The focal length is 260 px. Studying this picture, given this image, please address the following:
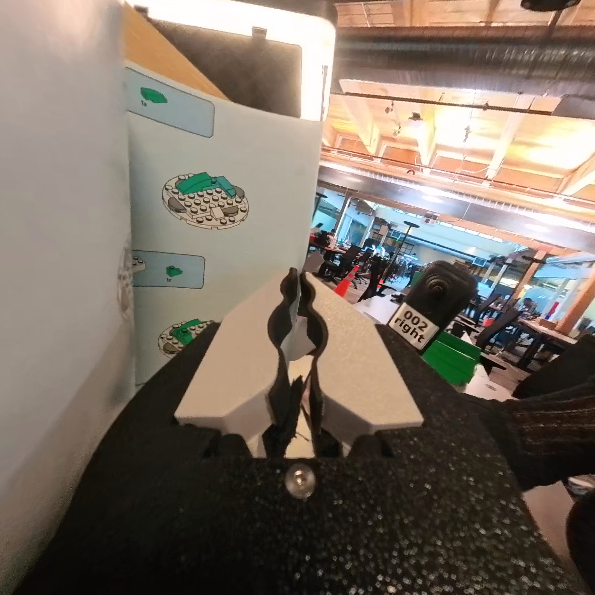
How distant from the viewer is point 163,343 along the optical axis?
0.497 ft

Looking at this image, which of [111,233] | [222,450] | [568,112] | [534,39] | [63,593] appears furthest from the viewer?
[568,112]

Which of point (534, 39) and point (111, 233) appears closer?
point (111, 233)

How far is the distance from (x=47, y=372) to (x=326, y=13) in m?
0.361

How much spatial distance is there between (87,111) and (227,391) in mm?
88

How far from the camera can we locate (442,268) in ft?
0.747

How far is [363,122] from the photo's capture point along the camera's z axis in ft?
16.414

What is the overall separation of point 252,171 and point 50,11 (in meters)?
0.090

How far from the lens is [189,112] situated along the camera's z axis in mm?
129

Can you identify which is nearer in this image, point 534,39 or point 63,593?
point 63,593

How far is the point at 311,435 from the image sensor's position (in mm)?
351

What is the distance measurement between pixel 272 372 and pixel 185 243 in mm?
101

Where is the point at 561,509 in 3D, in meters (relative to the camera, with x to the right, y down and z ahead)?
(0.454, 0.365, 0.440)

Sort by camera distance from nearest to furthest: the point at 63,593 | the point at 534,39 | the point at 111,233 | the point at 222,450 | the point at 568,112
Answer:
the point at 63,593
the point at 222,450
the point at 111,233
the point at 534,39
the point at 568,112

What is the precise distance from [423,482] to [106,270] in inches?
4.26

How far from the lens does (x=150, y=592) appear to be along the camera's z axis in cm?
3.7

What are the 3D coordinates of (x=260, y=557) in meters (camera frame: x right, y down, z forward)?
(-0.006, 0.041, 0.040)

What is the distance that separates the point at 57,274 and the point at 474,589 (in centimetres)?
10.4

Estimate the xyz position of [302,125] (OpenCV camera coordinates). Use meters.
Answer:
(0.003, -0.094, 0.144)

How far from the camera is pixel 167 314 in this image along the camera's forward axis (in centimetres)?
14.8

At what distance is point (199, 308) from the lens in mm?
152

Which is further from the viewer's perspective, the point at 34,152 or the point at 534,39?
the point at 534,39

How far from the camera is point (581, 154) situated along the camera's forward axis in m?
3.993
